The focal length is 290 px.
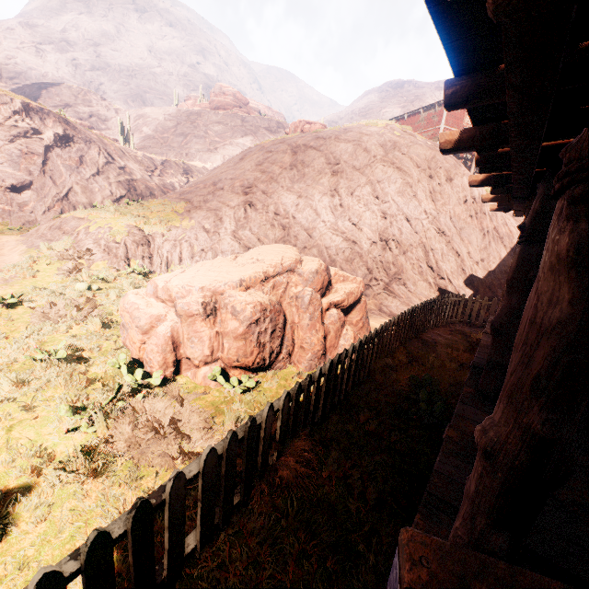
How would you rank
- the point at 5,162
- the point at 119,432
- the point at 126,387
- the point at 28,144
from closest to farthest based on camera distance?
the point at 119,432 → the point at 126,387 → the point at 5,162 → the point at 28,144

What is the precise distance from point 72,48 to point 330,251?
98438 millimetres

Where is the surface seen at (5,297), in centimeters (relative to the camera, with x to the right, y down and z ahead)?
(-736, 8, 752)

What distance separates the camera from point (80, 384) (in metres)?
4.33

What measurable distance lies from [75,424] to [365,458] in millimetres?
3534

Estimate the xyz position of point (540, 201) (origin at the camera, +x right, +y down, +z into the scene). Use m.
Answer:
(2.44, -0.93, 2.92)

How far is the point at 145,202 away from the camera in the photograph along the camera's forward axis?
1619cm

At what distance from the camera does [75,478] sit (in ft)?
9.39

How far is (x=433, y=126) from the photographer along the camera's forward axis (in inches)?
1088

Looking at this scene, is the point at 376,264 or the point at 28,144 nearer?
the point at 376,264

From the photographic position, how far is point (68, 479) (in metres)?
2.86

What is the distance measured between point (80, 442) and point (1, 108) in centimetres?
3124

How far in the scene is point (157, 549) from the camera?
7.98 feet

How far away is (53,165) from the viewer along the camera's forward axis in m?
22.9

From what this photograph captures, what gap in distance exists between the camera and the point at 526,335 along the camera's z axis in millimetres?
1271

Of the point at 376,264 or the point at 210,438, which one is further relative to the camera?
the point at 376,264

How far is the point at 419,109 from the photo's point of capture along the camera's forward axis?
95.4 ft

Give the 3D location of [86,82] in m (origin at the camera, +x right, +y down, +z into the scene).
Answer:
(-48.36, -49.43, 68.62)

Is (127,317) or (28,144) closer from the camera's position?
(127,317)

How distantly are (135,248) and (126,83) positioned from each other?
84288mm

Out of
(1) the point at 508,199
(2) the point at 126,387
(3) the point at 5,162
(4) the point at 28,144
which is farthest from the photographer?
(4) the point at 28,144

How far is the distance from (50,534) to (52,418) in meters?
1.45

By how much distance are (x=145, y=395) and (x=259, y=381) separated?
1726 mm
